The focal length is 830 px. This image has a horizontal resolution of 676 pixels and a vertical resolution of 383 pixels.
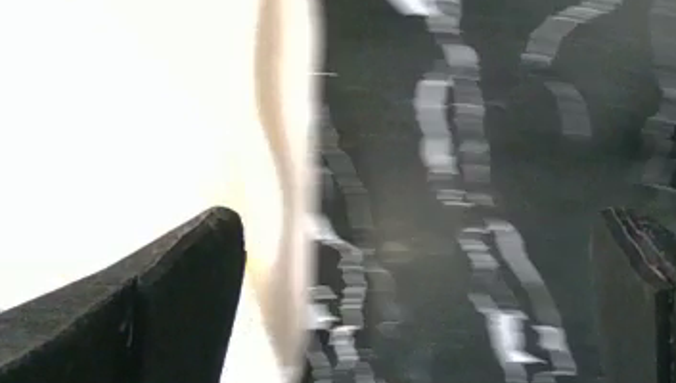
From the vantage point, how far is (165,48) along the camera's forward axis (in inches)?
10.45

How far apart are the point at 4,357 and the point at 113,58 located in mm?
208

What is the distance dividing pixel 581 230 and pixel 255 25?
4.27 inches

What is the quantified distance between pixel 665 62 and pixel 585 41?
0.020 m

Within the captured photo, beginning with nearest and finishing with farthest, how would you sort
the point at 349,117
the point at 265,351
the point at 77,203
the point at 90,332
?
the point at 90,332, the point at 349,117, the point at 265,351, the point at 77,203

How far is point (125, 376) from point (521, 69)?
0.433ft

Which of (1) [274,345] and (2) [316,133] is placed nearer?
(2) [316,133]

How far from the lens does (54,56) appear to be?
299 mm

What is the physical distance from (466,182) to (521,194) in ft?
0.053

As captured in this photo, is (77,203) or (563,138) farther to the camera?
(77,203)

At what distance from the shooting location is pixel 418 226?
0.758 feet

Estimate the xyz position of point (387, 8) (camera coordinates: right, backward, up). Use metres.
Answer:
(0.013, -0.217, 0.048)

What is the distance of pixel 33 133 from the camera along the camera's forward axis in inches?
12.52

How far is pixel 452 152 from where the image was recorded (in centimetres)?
21.8

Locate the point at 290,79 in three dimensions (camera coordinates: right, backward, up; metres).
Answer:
(-0.013, -0.244, 0.033)

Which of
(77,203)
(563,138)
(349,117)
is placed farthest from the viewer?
(77,203)

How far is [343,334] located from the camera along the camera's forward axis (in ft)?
0.845

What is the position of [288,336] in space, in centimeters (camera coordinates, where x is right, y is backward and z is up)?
(-1.5, -27.2, -4.5)

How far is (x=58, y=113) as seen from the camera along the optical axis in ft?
1.006

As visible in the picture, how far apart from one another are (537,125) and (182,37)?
0.116m

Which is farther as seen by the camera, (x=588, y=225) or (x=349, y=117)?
(x=349, y=117)

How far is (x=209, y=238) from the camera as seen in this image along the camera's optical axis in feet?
0.432

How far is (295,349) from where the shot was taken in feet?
0.894
